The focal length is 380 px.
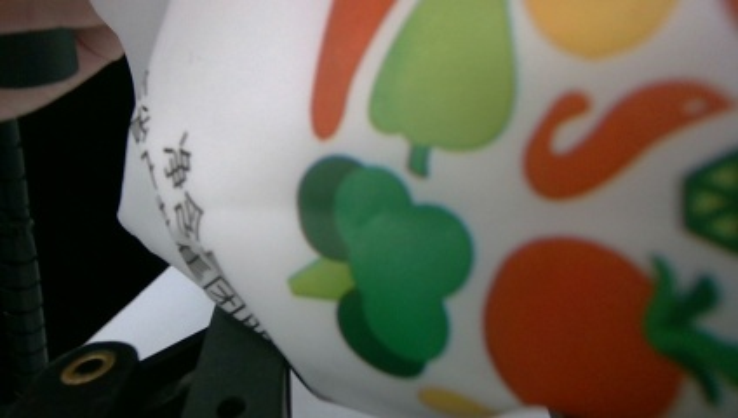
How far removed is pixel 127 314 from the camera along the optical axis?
1.116ft
